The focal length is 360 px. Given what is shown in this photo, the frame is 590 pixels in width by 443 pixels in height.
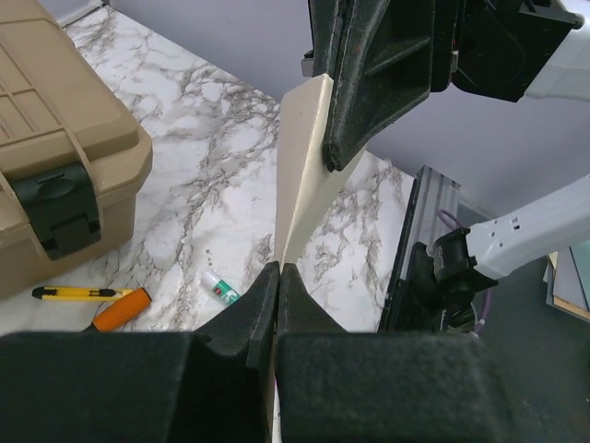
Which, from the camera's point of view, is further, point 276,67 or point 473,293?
point 276,67

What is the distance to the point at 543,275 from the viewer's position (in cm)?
72.2

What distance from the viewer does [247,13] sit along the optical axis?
663 mm

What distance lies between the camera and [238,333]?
7.9 cm

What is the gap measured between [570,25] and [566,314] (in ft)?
2.169

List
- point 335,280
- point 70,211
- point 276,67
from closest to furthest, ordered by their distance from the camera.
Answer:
point 70,211
point 335,280
point 276,67

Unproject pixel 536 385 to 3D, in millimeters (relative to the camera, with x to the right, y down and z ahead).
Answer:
(386, 258, 579)

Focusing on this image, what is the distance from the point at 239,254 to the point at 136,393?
50.2cm

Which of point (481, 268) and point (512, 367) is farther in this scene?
point (512, 367)

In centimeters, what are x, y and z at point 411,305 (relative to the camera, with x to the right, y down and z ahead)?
(17.9, 12.6, 56.9)

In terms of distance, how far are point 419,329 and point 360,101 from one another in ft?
1.634

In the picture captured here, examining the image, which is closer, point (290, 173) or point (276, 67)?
point (290, 173)

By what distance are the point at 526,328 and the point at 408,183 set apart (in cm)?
34.0

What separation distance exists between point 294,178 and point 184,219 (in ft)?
1.408

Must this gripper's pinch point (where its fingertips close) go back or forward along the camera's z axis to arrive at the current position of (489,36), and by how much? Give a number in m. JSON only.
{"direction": "forward", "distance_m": 0.068}

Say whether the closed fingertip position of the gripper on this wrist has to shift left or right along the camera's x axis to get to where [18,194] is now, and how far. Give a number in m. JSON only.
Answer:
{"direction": "left", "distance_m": 0.198}

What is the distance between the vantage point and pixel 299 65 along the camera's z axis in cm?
69.8

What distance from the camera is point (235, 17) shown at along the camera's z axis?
2.217ft

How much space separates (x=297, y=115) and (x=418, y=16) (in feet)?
0.237

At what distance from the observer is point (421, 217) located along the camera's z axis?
69.8 cm

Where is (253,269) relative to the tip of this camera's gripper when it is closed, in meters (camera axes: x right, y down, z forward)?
(-0.057, 0.044, 0.373)

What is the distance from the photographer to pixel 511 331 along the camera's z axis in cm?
61.9

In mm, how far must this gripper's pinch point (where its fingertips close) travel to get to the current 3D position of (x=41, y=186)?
229

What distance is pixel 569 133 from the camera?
2.040 ft

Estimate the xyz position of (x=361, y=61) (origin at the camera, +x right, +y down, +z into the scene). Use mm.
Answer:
(22, -57, 124)

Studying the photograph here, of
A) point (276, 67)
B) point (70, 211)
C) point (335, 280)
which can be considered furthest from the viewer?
point (276, 67)

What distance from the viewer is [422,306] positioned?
0.567m
